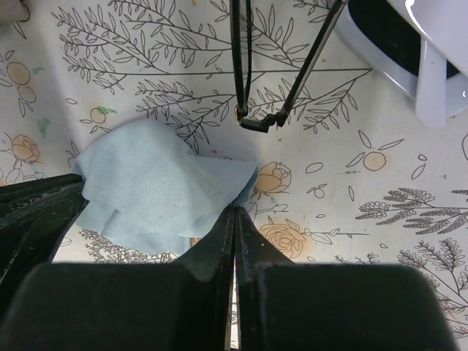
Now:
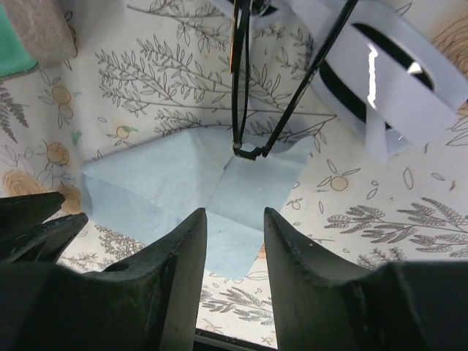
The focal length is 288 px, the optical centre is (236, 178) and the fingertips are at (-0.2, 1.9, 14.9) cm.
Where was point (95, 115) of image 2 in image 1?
[62, 95]
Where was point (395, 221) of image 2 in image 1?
[448, 206]
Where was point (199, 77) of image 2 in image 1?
[186, 32]
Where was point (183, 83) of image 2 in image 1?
[166, 43]
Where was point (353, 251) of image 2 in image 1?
[393, 245]
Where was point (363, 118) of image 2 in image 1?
[412, 67]
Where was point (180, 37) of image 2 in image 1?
out of view
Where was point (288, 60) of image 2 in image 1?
out of view
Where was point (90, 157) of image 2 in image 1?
[63, 150]
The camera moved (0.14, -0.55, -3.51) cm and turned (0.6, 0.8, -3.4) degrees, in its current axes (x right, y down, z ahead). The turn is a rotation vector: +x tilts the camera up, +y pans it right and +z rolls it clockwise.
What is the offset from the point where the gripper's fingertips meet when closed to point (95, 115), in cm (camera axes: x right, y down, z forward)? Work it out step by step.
Match in image 1: (62, 95)
Lens distortion: small
Corrected for the turn = (62, 95) rotated by (-0.6, -0.8, 3.4) degrees = (62, 87)
Parallax in x = 62 - 95 = -33 px
Pixels from centre = 62 - 236 = -174 px
Depth = (focal length * move right - pixels from centre * move ahead) / parallax = (288 * 0.14 - (-174) * (-3.51)) / (-33) = (40.32 - 610.74) / (-33) = -570.42 / (-33) = 17.3 cm
Right of the camera ≈ -8.6 cm
Down from the camera ≈ -3.9 cm
Offset = (right, down, depth) - fingertips = (-8.6, -3.9, 17.3) - (-0.2, 1.9, 14.9) = (-8.4, -5.8, 2.4) cm
If I closed now, would that point be between the fingertips? no
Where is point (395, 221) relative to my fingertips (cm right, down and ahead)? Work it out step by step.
Match in image 1: (448, 206)
Lens distortion: small
Corrected for the turn = (448, 206) rotated by (-0.6, -0.8, 3.4) degrees = (440, 221)
Parallax in x = 440 - 395 = 45 px
Pixels from centre = 440 - 236 = 204 px
Depth = (focal length * move right - pixels from centre * move ahead) / parallax = (288 * 0.14 - 204 * (-3.51)) / 45 = (40.32 - (-716.04)) / 45 = 756.36 / 45 = 16.8 cm
Right of the camera ≈ 9.4 cm
Down from the camera ≈ 2.6 cm
Offset = (right, down, depth) - fingertips = (9.4, 2.6, 16.8) - (-0.2, 1.9, 14.9) = (9.6, 0.7, 1.9) cm
If I closed now, would that point be between the fingertips? no
